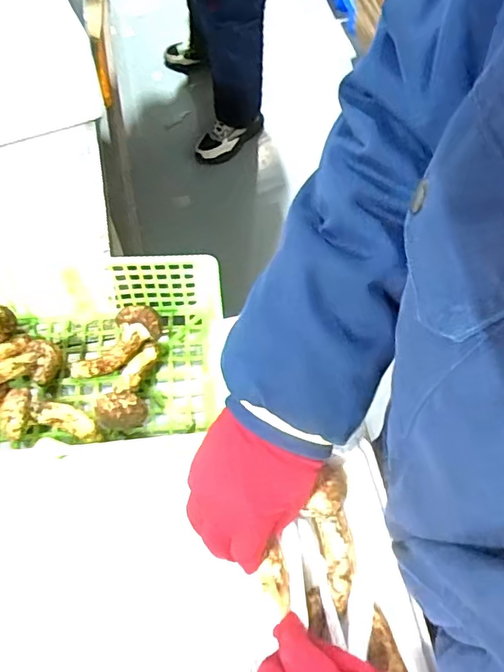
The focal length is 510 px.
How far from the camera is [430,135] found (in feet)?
0.89

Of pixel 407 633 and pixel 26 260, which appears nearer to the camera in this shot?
pixel 407 633

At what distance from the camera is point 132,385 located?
1.715 feet

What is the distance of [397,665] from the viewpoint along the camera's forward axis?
0.36m

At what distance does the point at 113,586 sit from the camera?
504mm

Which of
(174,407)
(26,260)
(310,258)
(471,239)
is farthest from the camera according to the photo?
(26,260)

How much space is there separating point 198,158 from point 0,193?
1.06 m

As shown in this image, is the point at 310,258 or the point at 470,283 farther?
the point at 310,258

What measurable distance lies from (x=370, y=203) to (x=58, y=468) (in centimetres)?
35.0

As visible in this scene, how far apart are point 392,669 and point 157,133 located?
1.66m

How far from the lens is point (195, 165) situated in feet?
5.52

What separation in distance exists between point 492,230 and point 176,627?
492mm

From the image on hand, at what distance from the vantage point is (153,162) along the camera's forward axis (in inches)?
64.64

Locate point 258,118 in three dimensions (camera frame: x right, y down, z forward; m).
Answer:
(0.021, -0.715, 1.676)

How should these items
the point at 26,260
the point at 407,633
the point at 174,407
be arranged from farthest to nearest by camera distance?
the point at 26,260 > the point at 174,407 > the point at 407,633

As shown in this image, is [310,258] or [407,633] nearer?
[310,258]

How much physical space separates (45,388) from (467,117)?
19.50 inches

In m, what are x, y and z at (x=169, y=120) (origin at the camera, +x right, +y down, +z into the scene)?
(-0.279, -0.726, 1.723)

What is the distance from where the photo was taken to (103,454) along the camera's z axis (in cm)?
44.7

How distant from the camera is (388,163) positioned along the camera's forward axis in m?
0.30

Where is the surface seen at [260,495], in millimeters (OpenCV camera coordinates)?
(5, 104, 333)

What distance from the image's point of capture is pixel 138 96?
1.76 metres
